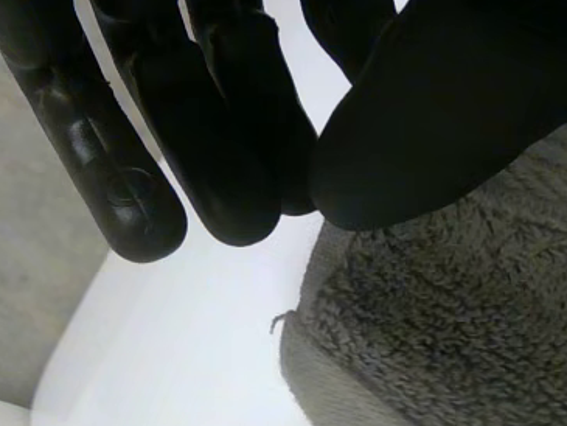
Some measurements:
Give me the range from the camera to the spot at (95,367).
18.1 in from the camera.
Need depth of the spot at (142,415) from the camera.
Depth: 13.5 in.
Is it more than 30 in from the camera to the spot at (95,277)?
No.
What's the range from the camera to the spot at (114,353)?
Close to 17.1 in.
